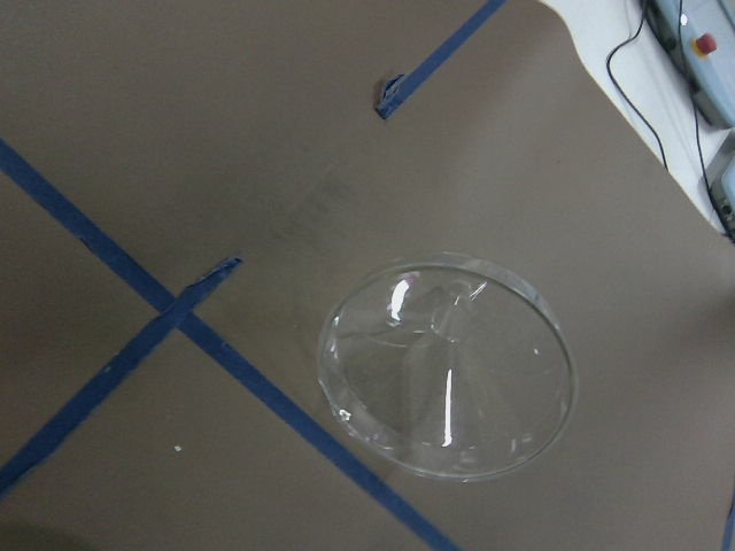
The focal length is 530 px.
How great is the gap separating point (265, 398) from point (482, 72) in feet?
0.936

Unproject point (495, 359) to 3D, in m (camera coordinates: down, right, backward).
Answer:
(0.050, 0.078, -0.324)

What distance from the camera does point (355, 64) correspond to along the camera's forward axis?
1.098ft

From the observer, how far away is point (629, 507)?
1.156 feet

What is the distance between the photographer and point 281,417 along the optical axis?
9.99 inches

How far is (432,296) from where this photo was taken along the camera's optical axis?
0.316 metres

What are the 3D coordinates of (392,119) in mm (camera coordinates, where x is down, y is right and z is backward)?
(-100, 16, -338)

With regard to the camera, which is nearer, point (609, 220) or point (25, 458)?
point (25, 458)

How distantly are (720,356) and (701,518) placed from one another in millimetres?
138

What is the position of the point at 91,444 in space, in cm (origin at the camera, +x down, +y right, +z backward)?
(6.7, -11.1, -21.3)

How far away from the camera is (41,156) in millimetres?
232

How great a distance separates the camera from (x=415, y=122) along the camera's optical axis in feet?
1.139

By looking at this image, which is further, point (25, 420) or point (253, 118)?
point (253, 118)

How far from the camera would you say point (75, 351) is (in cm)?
21.9

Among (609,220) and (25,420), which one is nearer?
(25,420)

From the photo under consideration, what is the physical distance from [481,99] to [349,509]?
0.287m

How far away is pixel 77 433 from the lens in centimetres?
21.2

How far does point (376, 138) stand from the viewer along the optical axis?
1.075ft

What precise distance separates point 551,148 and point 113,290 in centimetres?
32.7

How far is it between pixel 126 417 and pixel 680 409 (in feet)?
1.268

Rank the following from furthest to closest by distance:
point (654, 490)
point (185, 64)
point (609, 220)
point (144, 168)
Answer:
point (609, 220), point (654, 490), point (185, 64), point (144, 168)

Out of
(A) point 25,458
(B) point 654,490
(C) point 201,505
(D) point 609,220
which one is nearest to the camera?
(A) point 25,458

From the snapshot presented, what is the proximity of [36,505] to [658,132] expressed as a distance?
77.7cm
